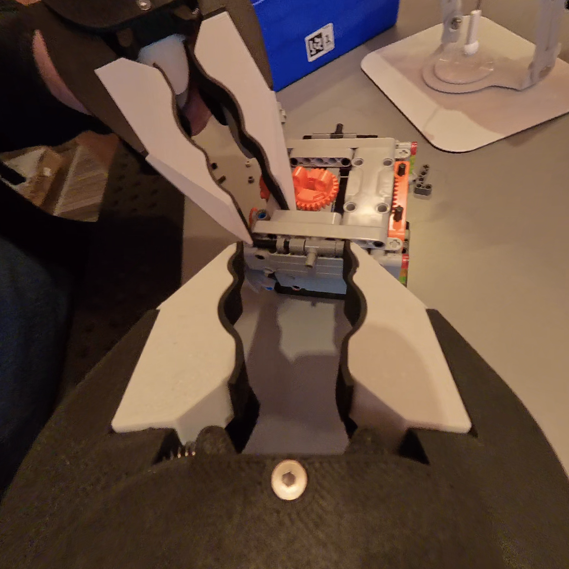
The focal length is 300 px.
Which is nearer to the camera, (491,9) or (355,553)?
(355,553)

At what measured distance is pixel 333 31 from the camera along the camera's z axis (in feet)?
1.231

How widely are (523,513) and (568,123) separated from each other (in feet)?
1.208

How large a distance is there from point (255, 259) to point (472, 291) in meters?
0.168

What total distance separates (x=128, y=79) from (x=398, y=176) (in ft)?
0.468

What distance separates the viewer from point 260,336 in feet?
0.817

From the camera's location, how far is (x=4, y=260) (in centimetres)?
22.2

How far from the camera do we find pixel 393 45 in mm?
385

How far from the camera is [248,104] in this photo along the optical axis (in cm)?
14.6

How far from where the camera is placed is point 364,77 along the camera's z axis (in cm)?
37.6

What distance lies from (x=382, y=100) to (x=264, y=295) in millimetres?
280

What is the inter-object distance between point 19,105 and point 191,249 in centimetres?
17.2

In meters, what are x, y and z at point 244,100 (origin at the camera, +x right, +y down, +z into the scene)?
(-0.019, -0.091, 0.145)

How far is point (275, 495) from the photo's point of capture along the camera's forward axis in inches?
1.94

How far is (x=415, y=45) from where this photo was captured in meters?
0.373

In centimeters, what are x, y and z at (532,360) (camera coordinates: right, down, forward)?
(16.3, 4.9, 19.3)

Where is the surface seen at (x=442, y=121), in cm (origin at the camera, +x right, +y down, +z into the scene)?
(16.8, -17.3, 30.4)

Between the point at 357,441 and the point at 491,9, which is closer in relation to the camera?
the point at 357,441

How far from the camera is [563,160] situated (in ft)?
0.826

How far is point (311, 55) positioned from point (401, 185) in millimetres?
337
